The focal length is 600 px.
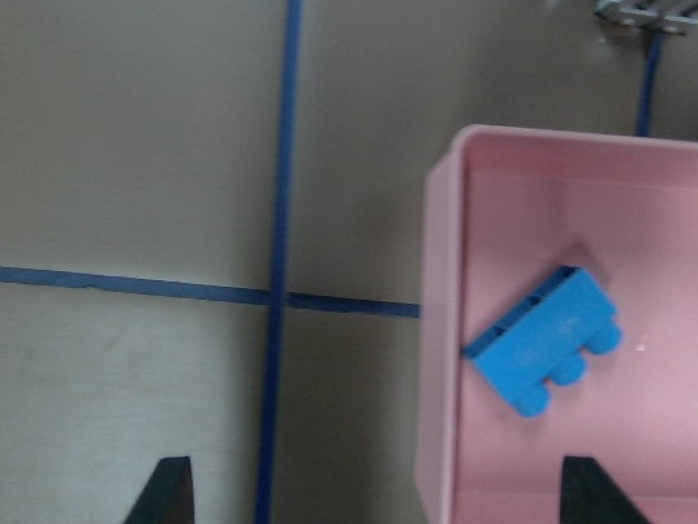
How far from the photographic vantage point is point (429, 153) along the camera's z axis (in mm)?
414

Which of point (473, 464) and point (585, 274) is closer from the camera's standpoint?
point (585, 274)

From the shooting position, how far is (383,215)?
16.28 inches

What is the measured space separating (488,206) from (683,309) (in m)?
0.159

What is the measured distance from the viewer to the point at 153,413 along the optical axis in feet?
1.330

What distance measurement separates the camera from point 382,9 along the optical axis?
406 mm

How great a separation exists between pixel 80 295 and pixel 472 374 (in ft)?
0.887

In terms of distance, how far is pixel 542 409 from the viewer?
397 millimetres

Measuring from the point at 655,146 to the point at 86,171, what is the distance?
0.343 m

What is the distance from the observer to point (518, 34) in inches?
16.36

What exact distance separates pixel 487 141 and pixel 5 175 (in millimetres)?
306

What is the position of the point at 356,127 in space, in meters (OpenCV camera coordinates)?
(0.005, -0.092, 0.409)

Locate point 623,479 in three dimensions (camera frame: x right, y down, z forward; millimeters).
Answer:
(195, 154, 437)

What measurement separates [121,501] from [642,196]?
414 mm

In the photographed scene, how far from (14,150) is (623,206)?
41.3cm

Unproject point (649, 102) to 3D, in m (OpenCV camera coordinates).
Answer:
(0.211, -0.112, 0.427)

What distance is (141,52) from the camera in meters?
0.393

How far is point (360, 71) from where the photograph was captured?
407 mm

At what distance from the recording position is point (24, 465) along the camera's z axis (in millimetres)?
399
